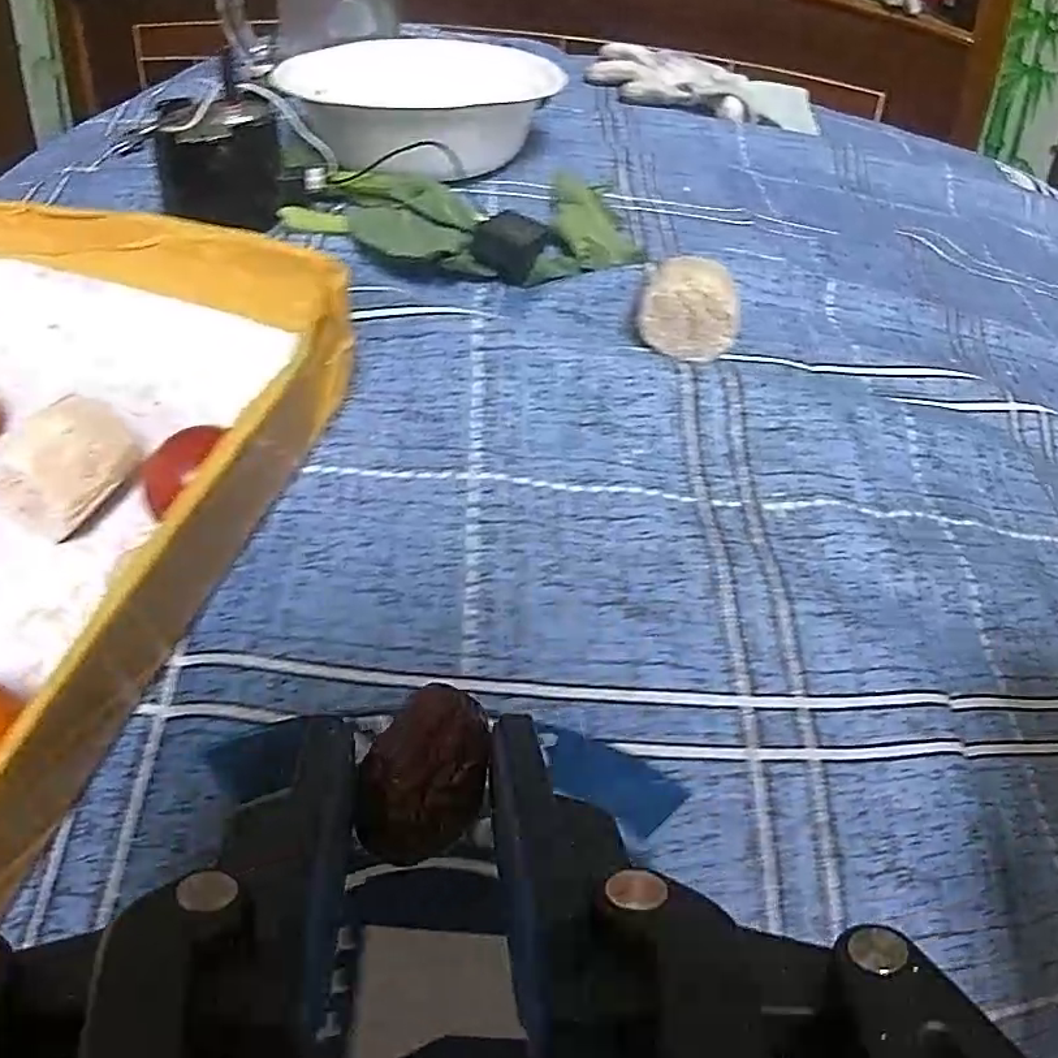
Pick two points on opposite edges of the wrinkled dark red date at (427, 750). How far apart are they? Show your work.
Physical span ≈ 2.9 cm
Edges: (410, 864), (438, 684)
Span in the image = √((438 - 410)² + (864 - 684)²) = 182 px
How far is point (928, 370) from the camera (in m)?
0.28
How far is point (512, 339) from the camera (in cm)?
28.0
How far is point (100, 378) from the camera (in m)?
0.26
